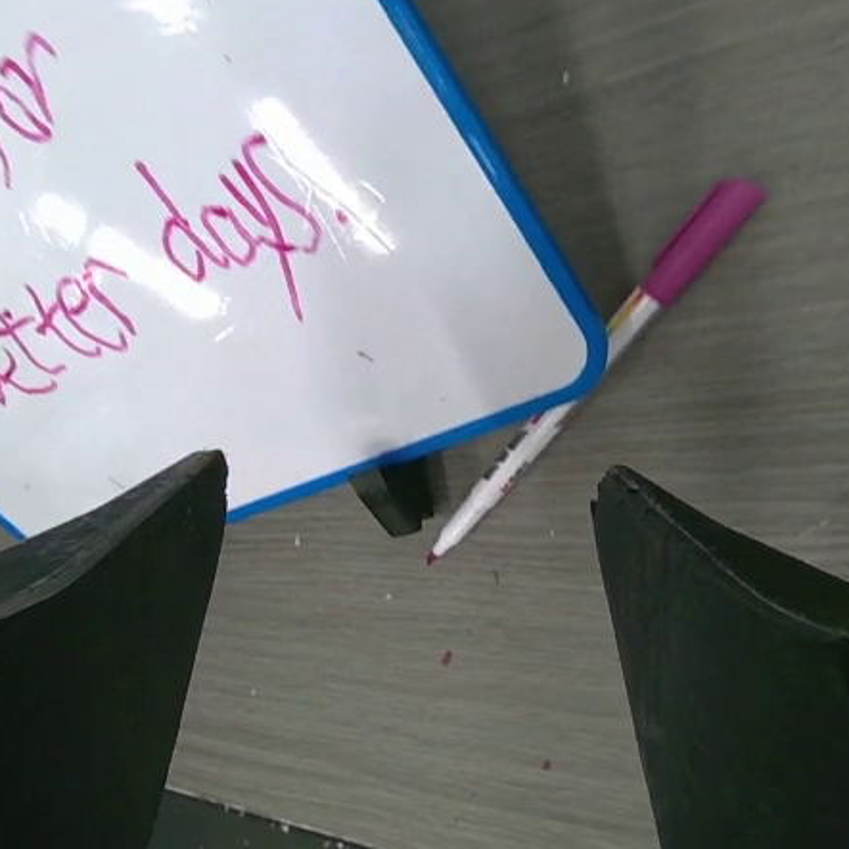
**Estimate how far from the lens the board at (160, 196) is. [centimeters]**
The board sits about 22.9 centimeters away.

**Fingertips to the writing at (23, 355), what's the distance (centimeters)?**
About 19.4 centimeters.

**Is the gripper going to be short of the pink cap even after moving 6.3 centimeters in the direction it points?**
Yes

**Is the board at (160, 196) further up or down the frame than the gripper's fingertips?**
In the frame, the board at (160, 196) appears further up.

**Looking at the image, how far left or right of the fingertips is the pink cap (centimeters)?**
For the pink cap: 9.4 centimeters right.

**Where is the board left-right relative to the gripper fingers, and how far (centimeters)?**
Estimate: 7.7 centimeters left.

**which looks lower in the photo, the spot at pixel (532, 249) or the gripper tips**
In the photo, the gripper tips appear lower than the spot at pixel (532, 249).

